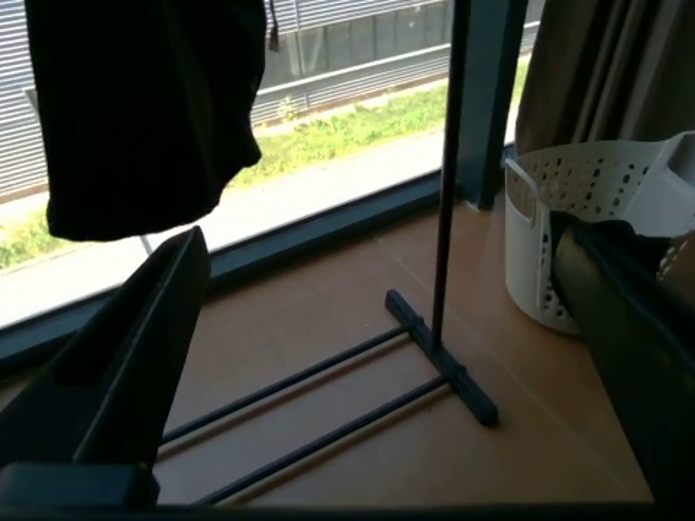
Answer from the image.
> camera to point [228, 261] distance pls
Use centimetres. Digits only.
127.1
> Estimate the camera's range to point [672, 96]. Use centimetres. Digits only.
132.1
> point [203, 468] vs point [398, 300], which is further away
point [398, 300]
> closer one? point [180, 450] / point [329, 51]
point [180, 450]
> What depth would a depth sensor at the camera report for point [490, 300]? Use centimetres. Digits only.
118.4
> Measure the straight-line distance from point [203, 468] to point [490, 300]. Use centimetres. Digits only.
75.7
